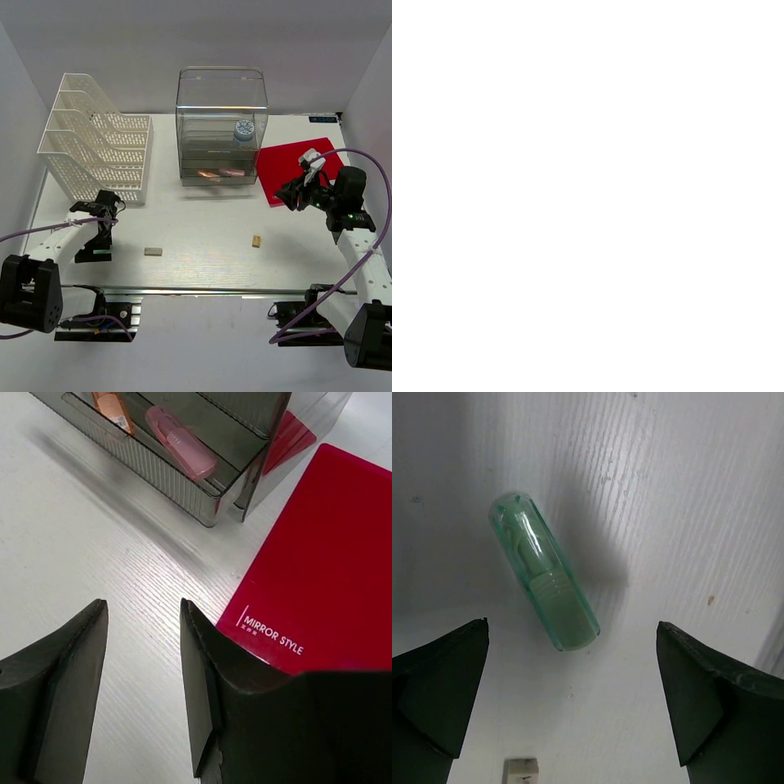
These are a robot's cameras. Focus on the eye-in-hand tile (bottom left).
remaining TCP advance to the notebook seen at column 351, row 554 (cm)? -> Around 14.0 cm to go.
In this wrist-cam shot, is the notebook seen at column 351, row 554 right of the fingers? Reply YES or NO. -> YES
